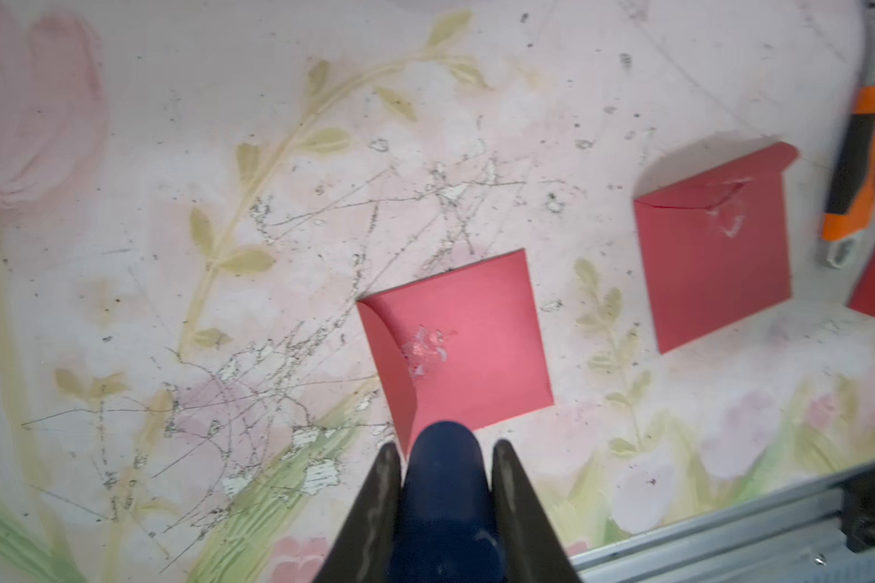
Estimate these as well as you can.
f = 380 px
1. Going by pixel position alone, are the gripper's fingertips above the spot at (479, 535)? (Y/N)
Y
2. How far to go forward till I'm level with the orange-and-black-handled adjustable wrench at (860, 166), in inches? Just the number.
7.2
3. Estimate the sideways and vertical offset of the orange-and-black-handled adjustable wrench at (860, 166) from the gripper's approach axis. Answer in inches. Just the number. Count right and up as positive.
(10.7, 0.8)
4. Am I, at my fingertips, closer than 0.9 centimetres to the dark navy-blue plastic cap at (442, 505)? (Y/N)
N
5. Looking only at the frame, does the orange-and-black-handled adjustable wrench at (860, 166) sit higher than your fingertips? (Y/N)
Y
